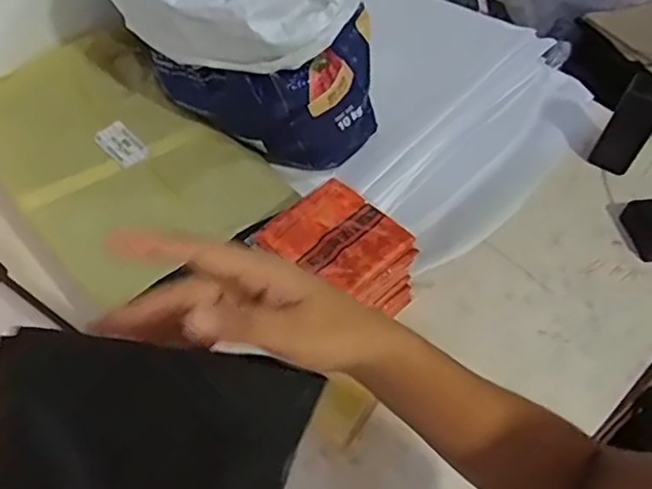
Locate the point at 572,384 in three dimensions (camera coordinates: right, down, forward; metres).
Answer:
(0.271, 0.154, 0.680)

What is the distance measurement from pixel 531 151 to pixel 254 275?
650 mm

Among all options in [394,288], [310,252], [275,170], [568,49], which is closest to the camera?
[310,252]

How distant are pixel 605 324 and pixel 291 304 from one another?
0.537 meters

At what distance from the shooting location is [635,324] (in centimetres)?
71.5

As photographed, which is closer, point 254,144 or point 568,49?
point 254,144

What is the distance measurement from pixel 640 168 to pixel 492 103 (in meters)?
0.292

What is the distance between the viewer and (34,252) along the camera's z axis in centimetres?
74.0

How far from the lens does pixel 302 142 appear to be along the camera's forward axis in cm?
77.4

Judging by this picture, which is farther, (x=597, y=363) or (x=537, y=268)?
(x=537, y=268)

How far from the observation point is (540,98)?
102.0cm

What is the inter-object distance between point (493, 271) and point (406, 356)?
0.439 metres

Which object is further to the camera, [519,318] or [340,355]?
[519,318]

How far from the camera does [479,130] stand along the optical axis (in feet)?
3.703

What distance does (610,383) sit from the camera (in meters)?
0.677

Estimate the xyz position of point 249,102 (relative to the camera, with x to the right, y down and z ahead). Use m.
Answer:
(-0.090, -0.166, 0.718)

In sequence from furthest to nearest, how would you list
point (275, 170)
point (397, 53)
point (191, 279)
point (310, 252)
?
point (397, 53)
point (275, 170)
point (310, 252)
point (191, 279)

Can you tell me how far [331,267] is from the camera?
2.072ft

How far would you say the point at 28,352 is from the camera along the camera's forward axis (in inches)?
10.47

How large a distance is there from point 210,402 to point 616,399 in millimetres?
514

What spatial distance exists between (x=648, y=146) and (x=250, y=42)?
590 millimetres

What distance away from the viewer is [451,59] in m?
1.112

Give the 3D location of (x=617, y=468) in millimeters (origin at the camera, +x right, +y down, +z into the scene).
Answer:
(185, 142, 393)
